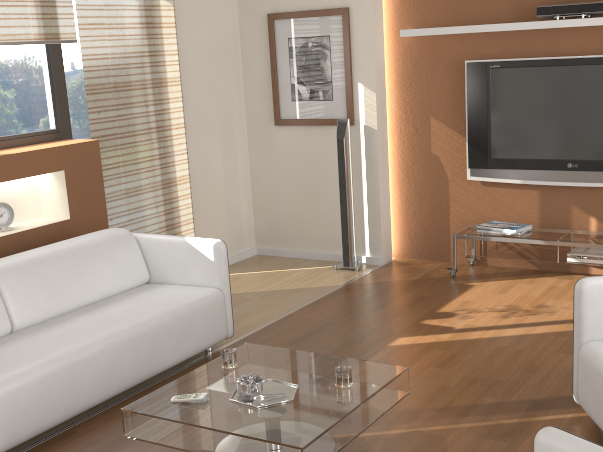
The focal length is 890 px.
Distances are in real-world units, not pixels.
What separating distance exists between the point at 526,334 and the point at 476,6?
2.58 meters

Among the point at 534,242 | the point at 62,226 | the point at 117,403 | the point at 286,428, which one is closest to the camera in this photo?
the point at 286,428

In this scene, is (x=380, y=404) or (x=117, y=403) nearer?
(x=380, y=404)

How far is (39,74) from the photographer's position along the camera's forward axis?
19.4 feet

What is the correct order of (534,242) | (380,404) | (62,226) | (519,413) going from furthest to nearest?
(534,242) > (62,226) > (519,413) > (380,404)

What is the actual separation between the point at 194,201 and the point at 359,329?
6.77 feet

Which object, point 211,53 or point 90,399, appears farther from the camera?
point 211,53

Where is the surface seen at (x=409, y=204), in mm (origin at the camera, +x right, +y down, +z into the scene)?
(864, -171, 7078)

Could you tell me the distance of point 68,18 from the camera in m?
5.75

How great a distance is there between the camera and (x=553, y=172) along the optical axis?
6.33 m

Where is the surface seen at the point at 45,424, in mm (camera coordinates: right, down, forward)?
(-1175, 912, 4073)

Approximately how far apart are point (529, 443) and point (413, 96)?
3649 millimetres

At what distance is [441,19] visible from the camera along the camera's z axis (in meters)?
6.63

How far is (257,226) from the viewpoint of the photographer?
7620 mm

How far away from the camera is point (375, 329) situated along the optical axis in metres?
5.46

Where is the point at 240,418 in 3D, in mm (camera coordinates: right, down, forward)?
(-243, 768, 3518)

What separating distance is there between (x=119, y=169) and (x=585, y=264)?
3266 mm

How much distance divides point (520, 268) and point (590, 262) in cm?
75

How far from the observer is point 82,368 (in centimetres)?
425

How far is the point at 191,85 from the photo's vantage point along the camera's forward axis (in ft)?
22.4

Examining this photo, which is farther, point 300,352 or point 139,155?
point 139,155

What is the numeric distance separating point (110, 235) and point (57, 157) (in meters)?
0.69

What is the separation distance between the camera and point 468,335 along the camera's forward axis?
523 centimetres
